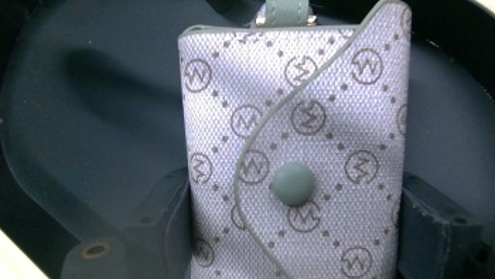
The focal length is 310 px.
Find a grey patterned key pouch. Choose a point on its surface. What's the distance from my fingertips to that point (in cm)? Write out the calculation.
Where the fingertips would meet: pixel (283, 193), depth ≈ 11.2 cm
Grey patterned key pouch: pixel (299, 176), depth ≈ 7.5 cm
Forward = object depth - fingertip depth = 7.5 - 11.2 = -3.7 cm
Right of the fingertips ≈ 0.1 cm
Down from the fingertips ≈ -0.7 cm
Distance = √(forward² + right² + down²) = √((-3.7)² + 0.1² + (-0.7)²) = 3.8 cm
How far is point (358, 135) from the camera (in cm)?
7.4
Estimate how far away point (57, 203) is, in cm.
17.2
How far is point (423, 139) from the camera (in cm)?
10.3
